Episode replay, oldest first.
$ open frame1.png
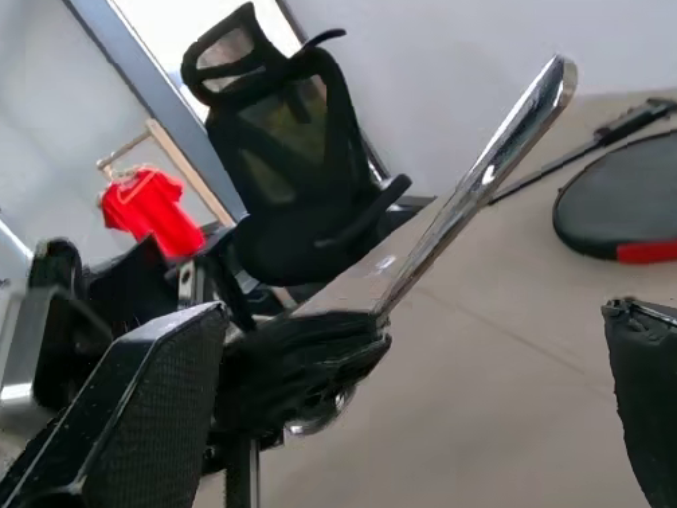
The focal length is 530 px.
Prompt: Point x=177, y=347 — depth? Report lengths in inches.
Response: Roughly 3.2 inches.

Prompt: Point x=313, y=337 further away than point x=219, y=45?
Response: no

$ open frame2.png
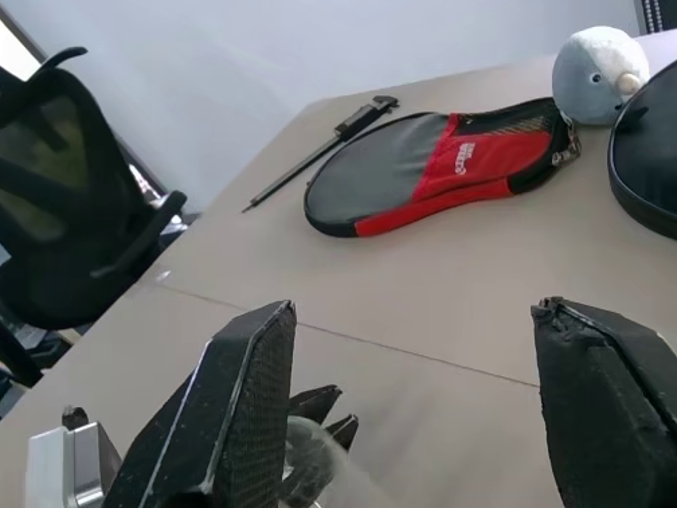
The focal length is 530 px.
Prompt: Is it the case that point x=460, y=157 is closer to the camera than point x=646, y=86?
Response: no

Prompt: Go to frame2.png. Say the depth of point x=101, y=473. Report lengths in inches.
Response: Around 7.7 inches.

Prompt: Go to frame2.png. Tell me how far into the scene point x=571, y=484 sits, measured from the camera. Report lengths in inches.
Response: Somewhere near 3.0 inches.

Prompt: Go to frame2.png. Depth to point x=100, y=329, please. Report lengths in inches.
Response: Somewhere near 25.9 inches.

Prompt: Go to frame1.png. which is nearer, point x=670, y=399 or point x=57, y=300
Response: Point x=670, y=399 is in front.

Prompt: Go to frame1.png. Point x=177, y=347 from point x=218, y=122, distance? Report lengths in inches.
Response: Looks like 44.8 inches.

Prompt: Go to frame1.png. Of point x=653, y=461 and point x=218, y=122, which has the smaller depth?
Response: Point x=653, y=461 is in front.

